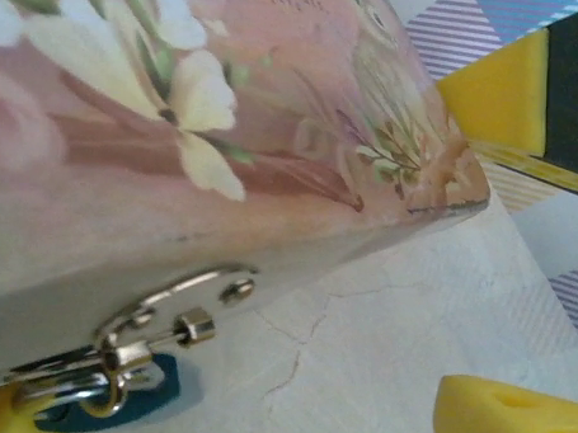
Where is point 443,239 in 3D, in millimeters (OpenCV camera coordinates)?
(110, 16, 366)

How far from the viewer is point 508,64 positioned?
143mm

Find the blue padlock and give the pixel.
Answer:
(120, 401)

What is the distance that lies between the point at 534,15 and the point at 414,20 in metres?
0.130

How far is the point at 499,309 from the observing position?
390 millimetres

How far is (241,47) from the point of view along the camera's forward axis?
72mm

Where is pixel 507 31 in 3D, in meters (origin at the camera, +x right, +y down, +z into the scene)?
(0.247, -0.210, 0.584)

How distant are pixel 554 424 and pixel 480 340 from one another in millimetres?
277

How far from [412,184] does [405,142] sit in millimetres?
12

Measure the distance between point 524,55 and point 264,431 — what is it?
0.133 m

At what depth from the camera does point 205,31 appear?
0.067 metres

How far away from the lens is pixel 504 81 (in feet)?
0.473

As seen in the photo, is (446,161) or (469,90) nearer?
(446,161)

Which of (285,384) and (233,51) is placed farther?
(285,384)

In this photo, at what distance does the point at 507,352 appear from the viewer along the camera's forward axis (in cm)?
36.0

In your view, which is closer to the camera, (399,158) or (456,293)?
(399,158)

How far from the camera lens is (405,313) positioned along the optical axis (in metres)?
0.268

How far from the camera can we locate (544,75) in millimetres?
139
